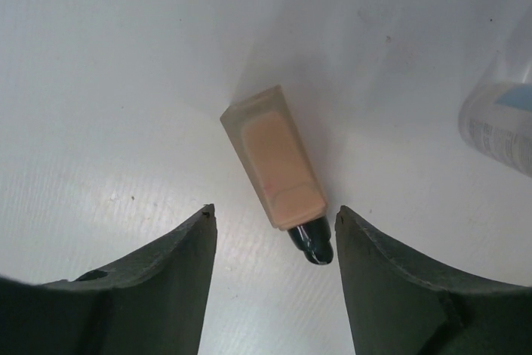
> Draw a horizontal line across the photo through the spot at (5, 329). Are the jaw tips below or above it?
above
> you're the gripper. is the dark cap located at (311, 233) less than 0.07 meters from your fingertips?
yes
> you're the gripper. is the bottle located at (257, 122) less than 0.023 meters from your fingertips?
no
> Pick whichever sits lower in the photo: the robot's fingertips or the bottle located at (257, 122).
the robot's fingertips
